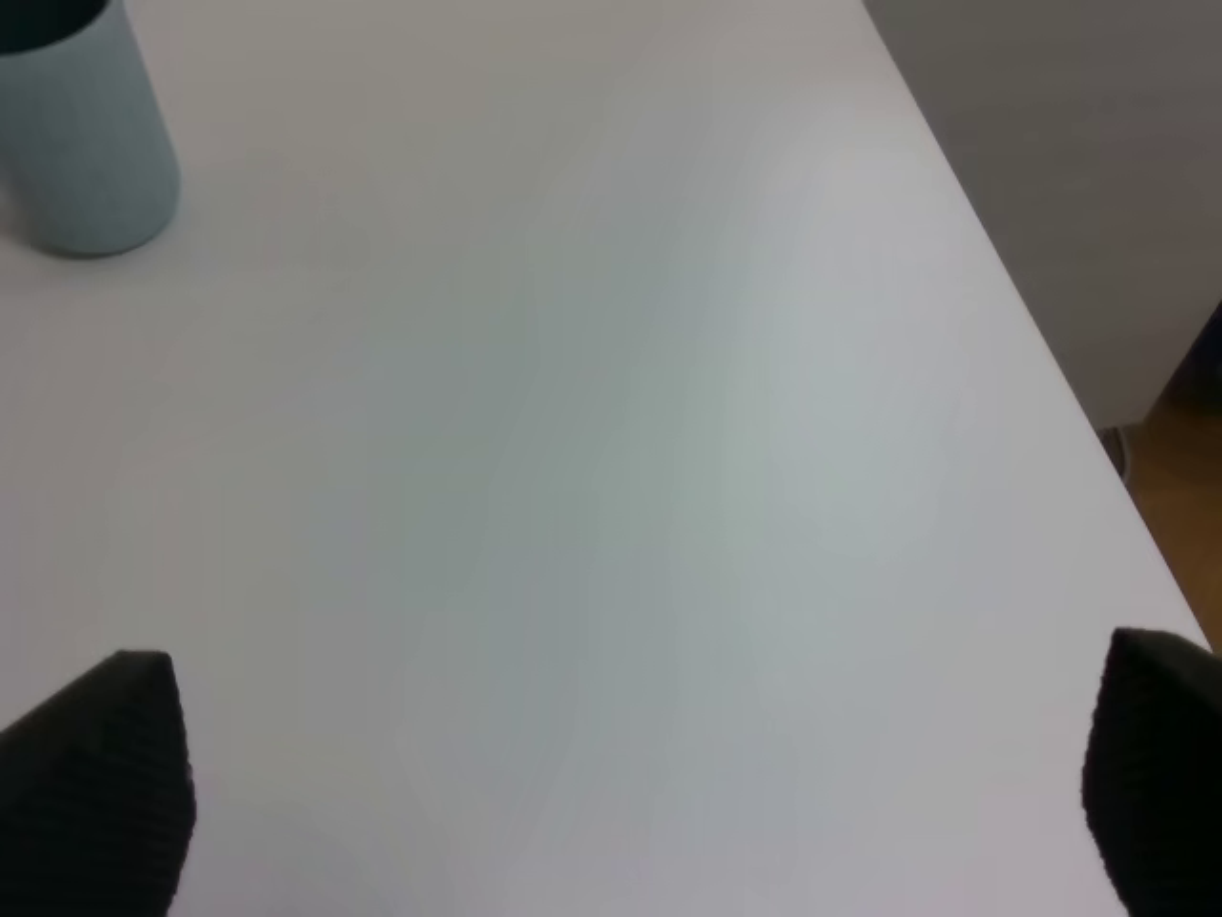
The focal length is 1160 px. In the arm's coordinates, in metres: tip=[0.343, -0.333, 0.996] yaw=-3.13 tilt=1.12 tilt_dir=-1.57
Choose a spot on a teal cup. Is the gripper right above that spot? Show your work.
Teal cup: pixel (81, 125)
Spot straight below the gripper: below the picture
Error right in the picture ≈ -0.178 m
Error up in the picture ≈ 0.310 m
Picture right, in the arm's axes = (cos(yaw), sin(yaw)) = (cos(-3.13), sin(-3.13)) = (-1.000, -0.012)
Picture up, in the arm's axes = (-sin(yaw), cos(yaw)) = (0.012, -1.000)
Move = error right · picture right + error up · picture up = -0.178 · (-1.000, -0.012) + 0.310 · (0.012, -1.000) = (0.182, -0.308) m
New position = tip + move = (0.343, -0.333) + (0.182, -0.308) = (0.525, -0.641) m
Length of the move = √(0.182² + (-0.308)²) = 0.358 m
Lined up (within 0.02 m)? 0.358 ≥ 0.02, so no
